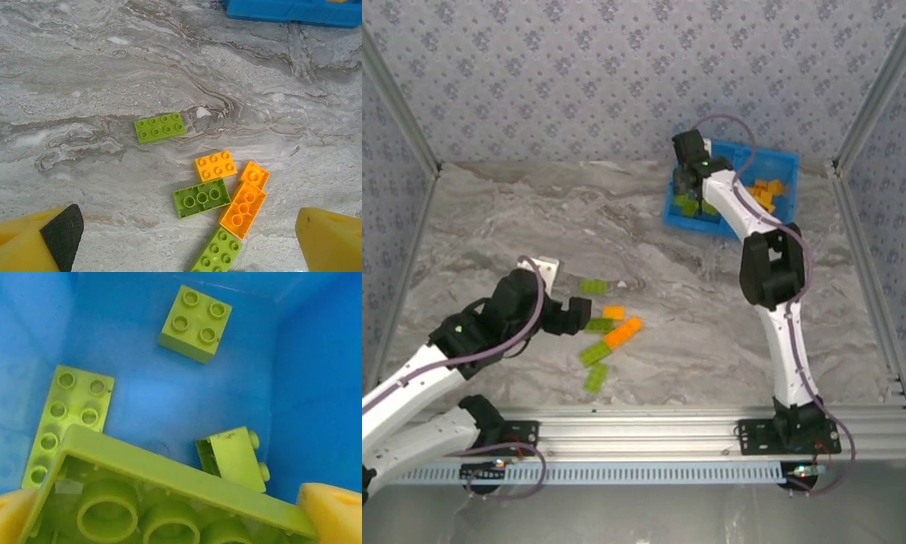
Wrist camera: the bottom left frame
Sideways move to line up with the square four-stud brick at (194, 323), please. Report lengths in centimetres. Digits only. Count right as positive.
+1.4

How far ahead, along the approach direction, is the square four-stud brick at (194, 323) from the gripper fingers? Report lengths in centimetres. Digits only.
11.3

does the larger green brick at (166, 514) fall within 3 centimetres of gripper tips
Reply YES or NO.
YES

